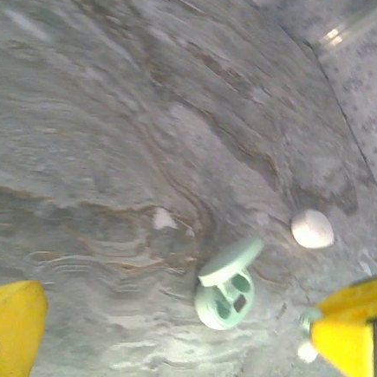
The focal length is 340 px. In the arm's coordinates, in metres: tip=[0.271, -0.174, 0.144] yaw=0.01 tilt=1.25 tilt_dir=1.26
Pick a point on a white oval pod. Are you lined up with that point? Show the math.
White oval pod: at (313, 229)
Spot straight below the gripper: (34, 356)
Error right in the picture ~ 0.249 m
Error up in the picture ~ 0.154 m
Picture right, in the arm's axes = (cos(yaw), sin(yaw)) = (cos(0.01), sin(0.01)) = (1.000, 0.010)
Picture up, in the arm's axes = (-sin(yaw), cos(yaw)) = (-0.010, 1.000)
Move = error right * picture right + error up * picture up = 0.249 * (1.000, 0.010) + 0.154 * (-0.010, 1.000) = (0.247, 0.156) m
Goal = tip + move = (0.271, -0.174) + (0.247, 0.156) = (0.518, -0.018) m
Distance to move = sqrt(0.247**2 + 0.156**2) = 0.292 m
Lined up (within 0.02 m)? 0.292 >= 0.02, so no
